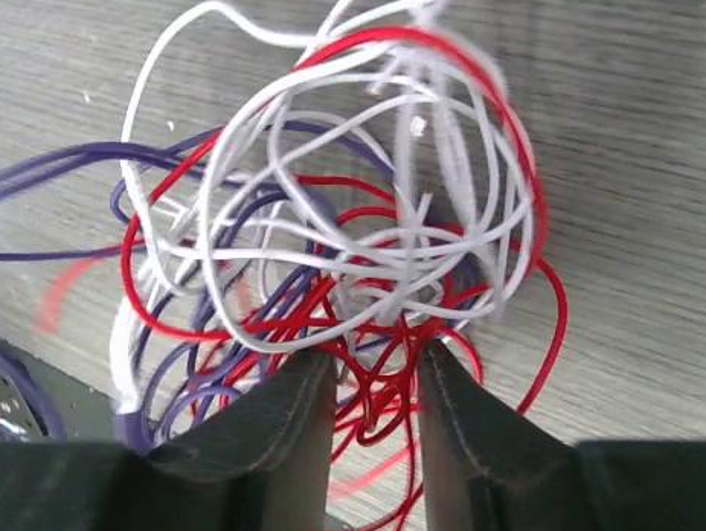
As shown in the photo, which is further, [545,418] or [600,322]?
[545,418]

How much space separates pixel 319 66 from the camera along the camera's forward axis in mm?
103

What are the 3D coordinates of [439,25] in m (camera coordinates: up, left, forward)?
(0.047, -0.017, 0.118)

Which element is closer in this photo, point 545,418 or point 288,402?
point 288,402

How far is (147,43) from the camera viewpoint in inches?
6.43

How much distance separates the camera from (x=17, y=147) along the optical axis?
22.8cm

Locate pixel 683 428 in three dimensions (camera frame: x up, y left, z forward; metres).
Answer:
(-0.039, -0.080, 0.138)

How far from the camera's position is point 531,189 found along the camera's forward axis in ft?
0.370

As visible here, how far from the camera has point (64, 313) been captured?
289 mm

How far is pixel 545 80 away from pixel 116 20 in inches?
4.61

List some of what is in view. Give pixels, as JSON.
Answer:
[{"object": "cables", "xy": [354, 217]}]

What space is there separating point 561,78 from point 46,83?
164mm

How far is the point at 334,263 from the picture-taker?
11.9 centimetres

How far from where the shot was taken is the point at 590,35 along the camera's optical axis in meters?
0.104

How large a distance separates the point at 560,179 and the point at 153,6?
11.0 cm

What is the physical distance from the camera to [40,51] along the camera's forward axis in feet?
0.621

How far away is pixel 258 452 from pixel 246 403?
22 mm

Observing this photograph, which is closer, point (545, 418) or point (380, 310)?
point (380, 310)
